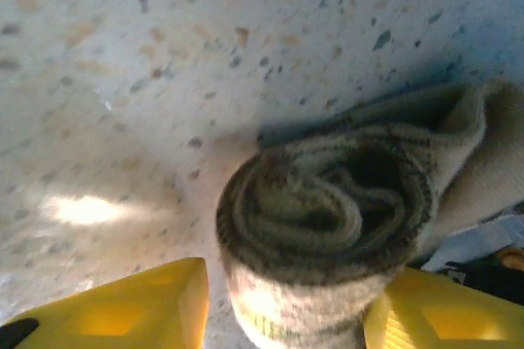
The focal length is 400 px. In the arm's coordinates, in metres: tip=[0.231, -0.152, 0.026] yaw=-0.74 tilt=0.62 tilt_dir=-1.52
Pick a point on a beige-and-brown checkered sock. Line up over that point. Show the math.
Beige-and-brown checkered sock: at (327, 221)
Where the gripper would land: (251, 217)
Offset right in the image ≈ 0.009 m
Offset up in the image ≈ 0.026 m
Image right, in the arm's axes = (cos(yaw), sin(yaw)) = (cos(-0.74), sin(-0.74)) = (0.738, -0.674)
Image up, in the arm's axes = (-sin(yaw), cos(yaw)) = (0.674, 0.738)
Move = offset right × image right + offset up × image up = 0.009 × (0.738, -0.674) + 0.026 × (0.674, 0.738) = (0.024, 0.013) m
Goal = tip + move = (0.231, -0.152) + (0.024, 0.013) = (0.255, -0.139) m
Distance to move = √(0.024² + 0.013²) = 0.027 m
Lined up to begin with (within 0.02 m)? 0.027 ≥ 0.02, so no
